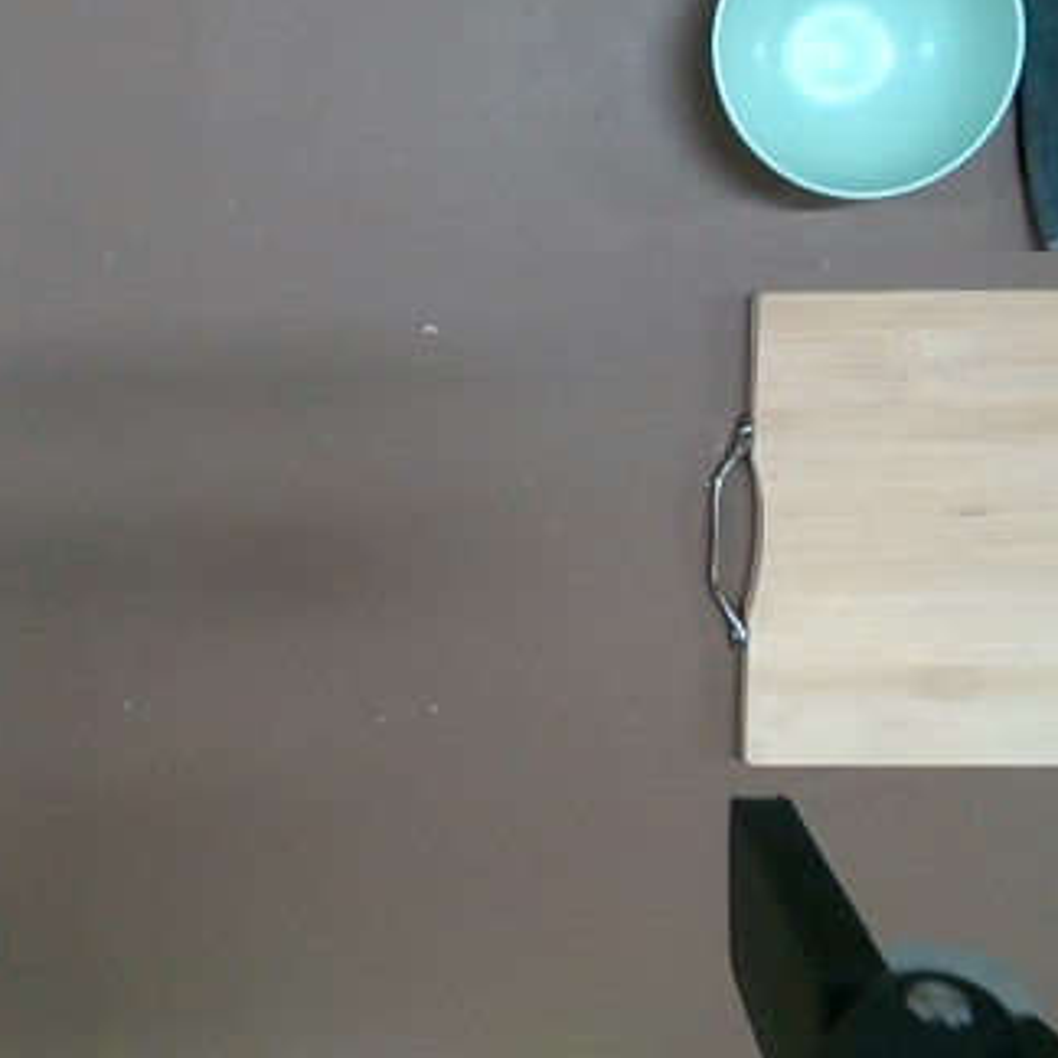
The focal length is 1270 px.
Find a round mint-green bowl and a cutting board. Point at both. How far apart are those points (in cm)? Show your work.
Round mint-green bowl: pixel (870, 21), depth ≈ 57.4 cm
Cutting board: pixel (1000, 569), depth ≈ 61.2 cm
Difference across the image ≈ 26.8 cm
Depth difference = 61.2 − 57.4 = 3.8 cm
Total distance = √(difference across the image² + depth difference²) = √(26.8² + 3.8²) = 27.1 cm
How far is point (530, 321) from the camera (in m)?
0.611
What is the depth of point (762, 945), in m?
0.132
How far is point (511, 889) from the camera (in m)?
0.653
